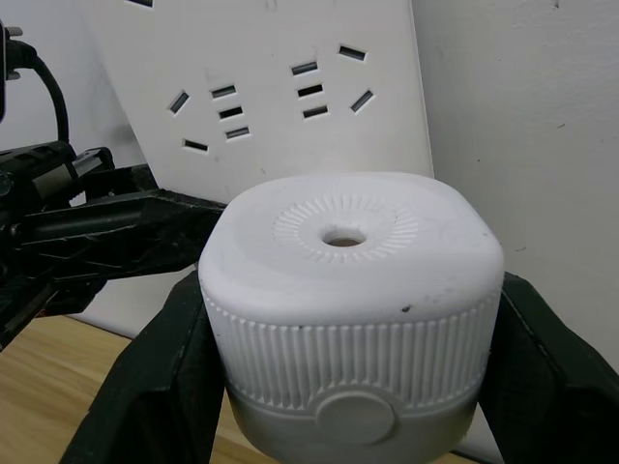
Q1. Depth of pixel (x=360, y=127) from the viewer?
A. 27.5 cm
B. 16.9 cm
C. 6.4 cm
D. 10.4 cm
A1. D.

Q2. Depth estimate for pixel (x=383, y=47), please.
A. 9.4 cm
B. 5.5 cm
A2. A.

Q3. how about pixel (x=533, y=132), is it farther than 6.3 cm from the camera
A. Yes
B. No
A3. A.

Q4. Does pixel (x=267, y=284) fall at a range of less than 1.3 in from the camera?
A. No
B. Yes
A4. A.

